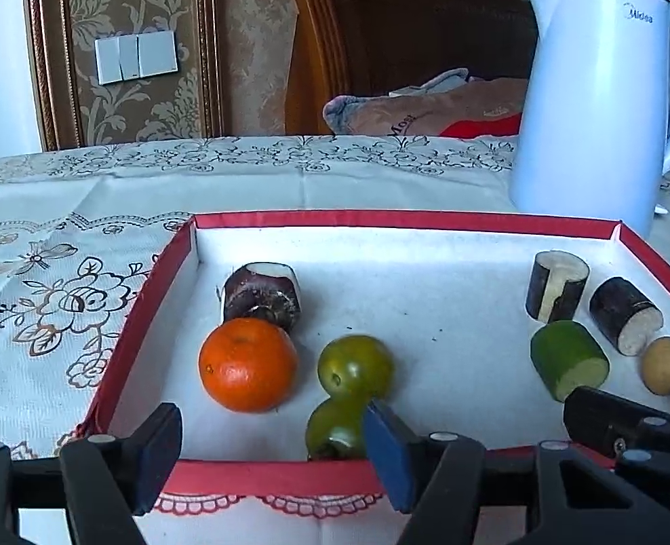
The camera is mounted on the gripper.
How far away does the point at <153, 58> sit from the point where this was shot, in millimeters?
Around 908 millimeters.

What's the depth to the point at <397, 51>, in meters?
Approximately 1.361 meters.

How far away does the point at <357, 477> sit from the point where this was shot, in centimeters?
Depth: 17.1 centimeters.

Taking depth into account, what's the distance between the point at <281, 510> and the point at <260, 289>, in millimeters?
Around 108 millimeters, point to point.

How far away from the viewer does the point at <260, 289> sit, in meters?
Roughly 0.245 meters.

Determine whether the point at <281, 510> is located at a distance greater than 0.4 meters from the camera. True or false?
False.

